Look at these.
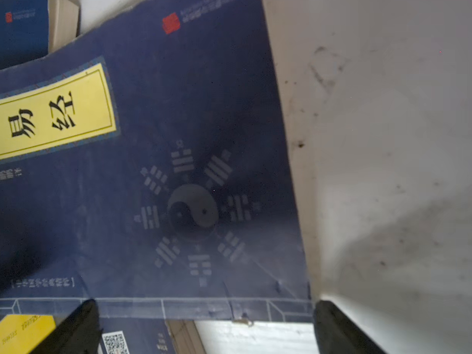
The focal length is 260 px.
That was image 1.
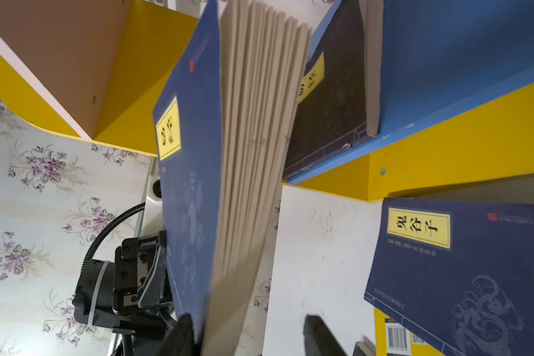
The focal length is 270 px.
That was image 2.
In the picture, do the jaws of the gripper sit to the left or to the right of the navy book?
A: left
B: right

A

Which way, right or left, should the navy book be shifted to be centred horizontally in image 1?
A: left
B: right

B

